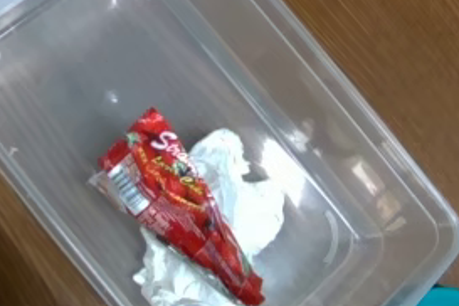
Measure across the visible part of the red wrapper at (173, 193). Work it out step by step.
Physical span ≈ 12.5 cm
Opposite edges: (119, 139), (262, 282)
Span in pixels = sqrt((262 - 119)^2 + (282 - 139)^2) = 202 px
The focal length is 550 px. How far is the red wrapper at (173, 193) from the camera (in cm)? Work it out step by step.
Distance = focal length * physical span / span in pixels = 550 * 12.5 / 202 = 34.0 cm
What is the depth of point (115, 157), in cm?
35.0
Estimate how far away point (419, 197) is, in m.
0.328
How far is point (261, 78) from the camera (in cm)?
40.9
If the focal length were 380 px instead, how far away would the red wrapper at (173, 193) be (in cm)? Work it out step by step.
Distance = focal length * physical span / span in pixels = 380 * 12.5 / 202 = 23.5 cm
